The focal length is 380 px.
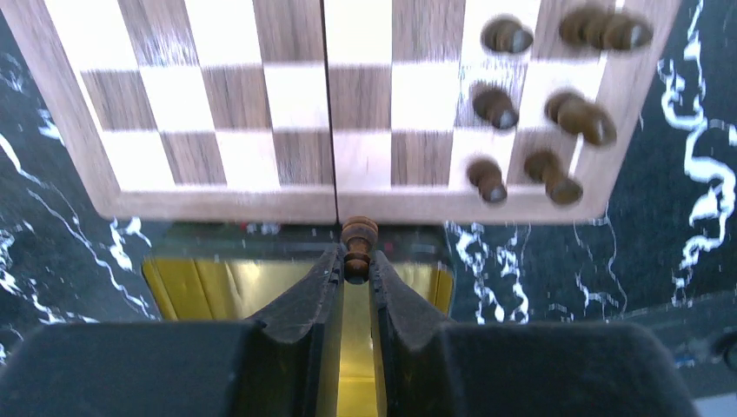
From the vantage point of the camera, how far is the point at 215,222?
21.7cm

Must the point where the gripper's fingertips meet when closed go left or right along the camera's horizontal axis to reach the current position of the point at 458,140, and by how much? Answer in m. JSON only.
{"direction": "right", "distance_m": 0.049}

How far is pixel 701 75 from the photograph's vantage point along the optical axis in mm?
182

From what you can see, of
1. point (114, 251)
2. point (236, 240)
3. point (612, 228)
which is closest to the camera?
point (236, 240)

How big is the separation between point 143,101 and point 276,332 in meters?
0.16

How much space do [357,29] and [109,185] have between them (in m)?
0.16

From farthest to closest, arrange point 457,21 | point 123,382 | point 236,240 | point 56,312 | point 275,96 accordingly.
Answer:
point 56,312 → point 236,240 → point 275,96 → point 457,21 → point 123,382

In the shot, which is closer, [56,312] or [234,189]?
[234,189]

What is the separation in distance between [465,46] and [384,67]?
0.04m

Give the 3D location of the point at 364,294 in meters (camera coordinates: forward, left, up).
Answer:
(0.268, -0.002, -0.058)

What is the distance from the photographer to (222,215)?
0.21 metres

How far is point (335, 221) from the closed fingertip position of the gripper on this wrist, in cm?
6.4

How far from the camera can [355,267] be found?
137 millimetres

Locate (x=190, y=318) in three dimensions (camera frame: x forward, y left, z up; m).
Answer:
(0.252, 0.115, -0.071)

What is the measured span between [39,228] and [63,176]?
0.175 feet

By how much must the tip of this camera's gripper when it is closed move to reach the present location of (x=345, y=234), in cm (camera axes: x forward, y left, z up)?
(0.7, 0.4, 0.9)

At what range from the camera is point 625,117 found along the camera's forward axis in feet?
0.56

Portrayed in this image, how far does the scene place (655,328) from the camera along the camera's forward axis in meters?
0.28

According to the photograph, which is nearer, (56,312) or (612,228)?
(612,228)

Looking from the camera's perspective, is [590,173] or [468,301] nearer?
[590,173]

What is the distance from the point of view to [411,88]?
17.0 cm

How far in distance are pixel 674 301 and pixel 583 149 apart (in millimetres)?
165

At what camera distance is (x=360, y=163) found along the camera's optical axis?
7.51 inches

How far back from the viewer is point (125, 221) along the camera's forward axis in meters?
0.25

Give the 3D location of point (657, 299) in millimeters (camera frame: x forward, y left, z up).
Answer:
(260, -207, -61)

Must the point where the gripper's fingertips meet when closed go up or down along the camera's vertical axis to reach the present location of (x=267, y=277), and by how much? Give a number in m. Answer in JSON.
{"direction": "down", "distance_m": 0.028}

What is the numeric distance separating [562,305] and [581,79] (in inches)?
6.67
